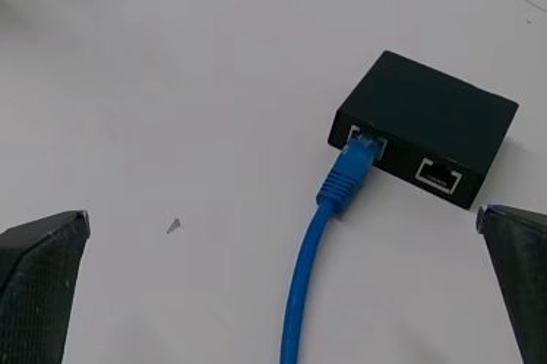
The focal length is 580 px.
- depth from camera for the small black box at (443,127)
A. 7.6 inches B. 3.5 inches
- A
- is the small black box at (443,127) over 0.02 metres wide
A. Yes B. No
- A
